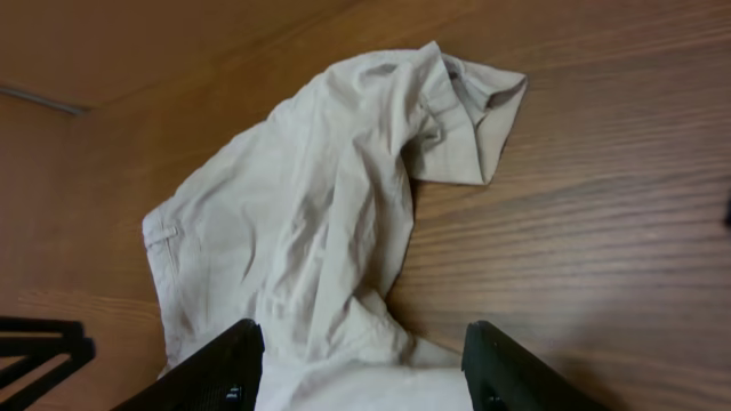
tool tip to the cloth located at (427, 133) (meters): 0.24
